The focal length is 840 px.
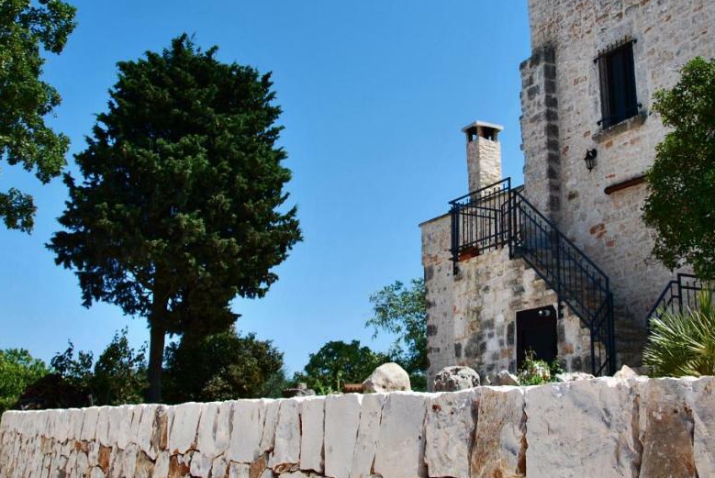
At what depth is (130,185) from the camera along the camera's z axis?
63.3ft

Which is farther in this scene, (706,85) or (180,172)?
(180,172)

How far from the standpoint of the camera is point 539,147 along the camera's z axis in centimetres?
1428

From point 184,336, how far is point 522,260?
9.15 metres

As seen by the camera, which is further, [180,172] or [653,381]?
[180,172]

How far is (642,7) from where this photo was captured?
1303cm

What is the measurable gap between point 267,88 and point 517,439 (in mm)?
20224

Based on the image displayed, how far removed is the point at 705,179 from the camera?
818 centimetres

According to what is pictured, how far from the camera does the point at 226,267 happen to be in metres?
18.7

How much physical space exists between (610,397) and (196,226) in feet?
54.8

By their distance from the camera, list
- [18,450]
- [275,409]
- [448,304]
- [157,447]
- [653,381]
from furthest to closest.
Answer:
[448,304] > [18,450] > [157,447] > [275,409] > [653,381]

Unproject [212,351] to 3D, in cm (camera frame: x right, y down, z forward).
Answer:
(-330, 257, 1977)

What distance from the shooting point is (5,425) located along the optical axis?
1178cm

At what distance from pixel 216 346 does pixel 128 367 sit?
10.8ft

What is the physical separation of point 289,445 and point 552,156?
441 inches

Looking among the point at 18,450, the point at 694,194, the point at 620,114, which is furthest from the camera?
the point at 620,114

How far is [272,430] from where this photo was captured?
405 centimetres

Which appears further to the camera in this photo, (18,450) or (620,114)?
(620,114)

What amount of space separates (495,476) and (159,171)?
1677 centimetres

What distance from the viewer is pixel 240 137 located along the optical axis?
20.2 meters

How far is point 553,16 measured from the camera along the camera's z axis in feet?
48.4

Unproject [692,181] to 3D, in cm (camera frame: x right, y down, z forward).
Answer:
(359, -61, 875)

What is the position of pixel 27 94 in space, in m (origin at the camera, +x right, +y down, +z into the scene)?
(-6.55, -2.91, 17.15)
